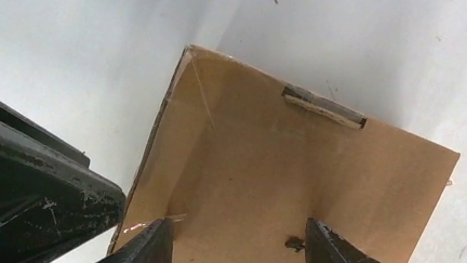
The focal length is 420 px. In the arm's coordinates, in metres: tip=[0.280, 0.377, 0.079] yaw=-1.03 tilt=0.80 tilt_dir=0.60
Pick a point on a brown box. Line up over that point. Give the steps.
Brown box: pixel (250, 156)
Where the gripper would land: (238, 228)
Offset right in the image ≈ 0.005 m
Offset up in the image ≈ 0.026 m
Image right, in the arm's axes = (cos(yaw), sin(yaw)) = (cos(-1.03), sin(-1.03)) = (0.515, -0.857)
Image up, in the arm's axes = (-sin(yaw), cos(yaw)) = (0.857, 0.515)
Move = offset right * image right + offset up * image up = 0.005 * (0.515, -0.857) + 0.026 * (0.857, 0.515) = (0.025, 0.009) m
Goal = tip + move = (0.280, 0.377) + (0.025, 0.009) = (0.305, 0.386) m
Length of the move = sqrt(0.025^2 + 0.009^2) = 0.027 m
Lined up before moving (within 0.02 m)? 0.027 >= 0.02, so no
